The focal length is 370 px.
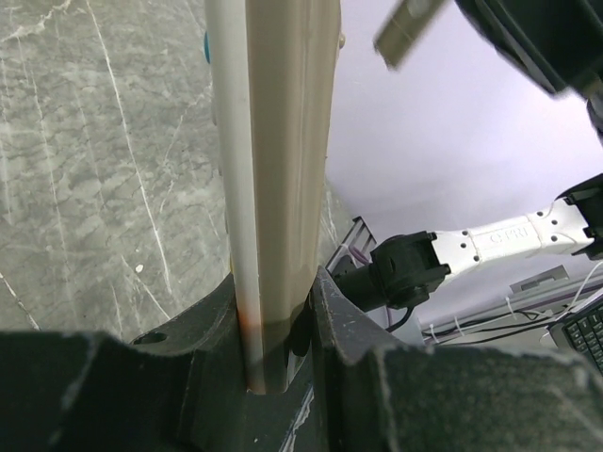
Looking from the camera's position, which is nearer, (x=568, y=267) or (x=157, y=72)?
(x=157, y=72)

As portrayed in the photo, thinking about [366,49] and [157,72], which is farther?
[366,49]

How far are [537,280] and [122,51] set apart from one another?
80.5 centimetres

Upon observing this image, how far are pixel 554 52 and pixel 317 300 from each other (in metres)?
0.16

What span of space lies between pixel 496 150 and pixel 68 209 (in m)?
0.68

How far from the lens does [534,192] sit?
0.67 metres

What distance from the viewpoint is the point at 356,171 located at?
76.7 cm

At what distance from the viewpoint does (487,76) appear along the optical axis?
635 mm

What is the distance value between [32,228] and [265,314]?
220 mm

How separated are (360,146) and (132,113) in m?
0.48

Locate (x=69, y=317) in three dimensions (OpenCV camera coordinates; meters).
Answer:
(-0.145, 0.056, 0.230)

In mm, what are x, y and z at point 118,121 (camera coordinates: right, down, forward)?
(-169, -99, 339)

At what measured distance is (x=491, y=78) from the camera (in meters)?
0.63

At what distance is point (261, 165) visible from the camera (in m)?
0.07

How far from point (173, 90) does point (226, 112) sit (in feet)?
1.39

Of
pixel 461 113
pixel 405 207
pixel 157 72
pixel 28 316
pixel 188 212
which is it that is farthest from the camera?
pixel 405 207

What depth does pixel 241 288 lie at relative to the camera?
0.09 meters

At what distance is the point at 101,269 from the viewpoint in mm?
261

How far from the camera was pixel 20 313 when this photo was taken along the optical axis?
0.21 meters

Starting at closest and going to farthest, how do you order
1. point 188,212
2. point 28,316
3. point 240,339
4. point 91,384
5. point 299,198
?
point 91,384 < point 299,198 < point 240,339 < point 28,316 < point 188,212

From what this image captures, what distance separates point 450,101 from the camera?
26.25 inches

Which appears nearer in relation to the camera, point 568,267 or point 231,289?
point 231,289

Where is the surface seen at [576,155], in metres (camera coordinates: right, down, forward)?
(0.478, -0.126, 0.632)
